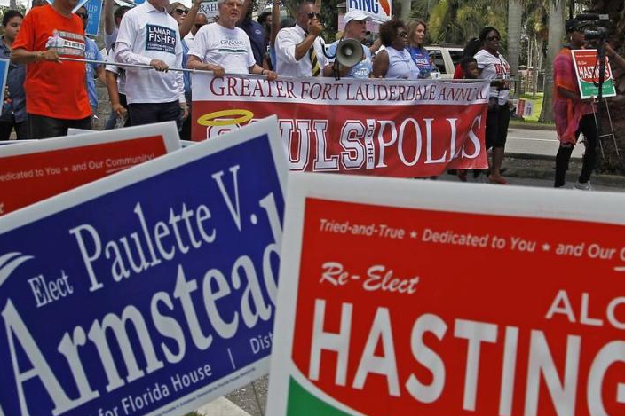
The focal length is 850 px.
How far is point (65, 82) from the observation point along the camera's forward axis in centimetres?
605

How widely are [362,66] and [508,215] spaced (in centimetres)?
713

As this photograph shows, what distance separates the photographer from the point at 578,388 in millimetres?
1463

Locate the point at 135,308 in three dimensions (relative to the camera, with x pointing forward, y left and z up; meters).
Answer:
(2.10, 0.44, -0.25)

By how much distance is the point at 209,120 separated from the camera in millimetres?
6842

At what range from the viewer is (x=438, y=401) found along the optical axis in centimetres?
155

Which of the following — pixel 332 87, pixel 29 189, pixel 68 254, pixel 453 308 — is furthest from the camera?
pixel 332 87

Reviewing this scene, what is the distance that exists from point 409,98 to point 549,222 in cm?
669

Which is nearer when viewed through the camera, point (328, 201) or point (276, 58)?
point (328, 201)

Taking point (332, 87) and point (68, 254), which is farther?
point (332, 87)

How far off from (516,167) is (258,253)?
9201 millimetres

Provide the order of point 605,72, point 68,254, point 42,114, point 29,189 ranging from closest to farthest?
point 68,254
point 29,189
point 42,114
point 605,72

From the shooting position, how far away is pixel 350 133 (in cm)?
768

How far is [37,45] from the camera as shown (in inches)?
234

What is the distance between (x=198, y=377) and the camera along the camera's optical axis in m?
2.17

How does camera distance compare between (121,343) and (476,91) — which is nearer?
(121,343)

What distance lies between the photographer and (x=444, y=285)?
1530 millimetres

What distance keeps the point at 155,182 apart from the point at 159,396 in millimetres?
532

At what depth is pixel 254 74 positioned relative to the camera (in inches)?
276

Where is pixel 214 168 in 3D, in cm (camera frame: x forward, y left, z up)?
(218, 25, 10)

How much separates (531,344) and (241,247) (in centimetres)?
94

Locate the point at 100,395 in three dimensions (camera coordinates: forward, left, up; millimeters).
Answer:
(2061, 510, -451)

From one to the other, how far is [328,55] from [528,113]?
16.7 metres
